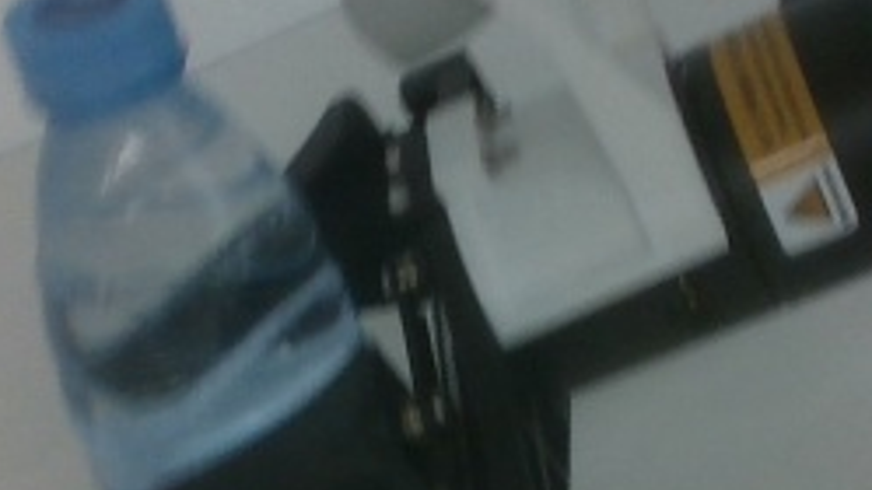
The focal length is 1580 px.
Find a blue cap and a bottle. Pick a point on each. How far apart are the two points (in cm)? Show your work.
Blue cap: at (89, 29), depth ≈ 28.0 cm
Bottle: at (197, 313), depth ≈ 28.9 cm
Offset in the image plane ≈ 5.3 cm
Depth offset = 28.9 - 28.0 = 0.9 cm
Straight-line distance = √(offset in the image plane² + depth offset²) = √(5.3² + 0.9²) = 5.4 cm
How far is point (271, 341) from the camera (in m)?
0.292
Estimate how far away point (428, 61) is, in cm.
29.7
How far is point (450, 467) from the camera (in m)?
0.305
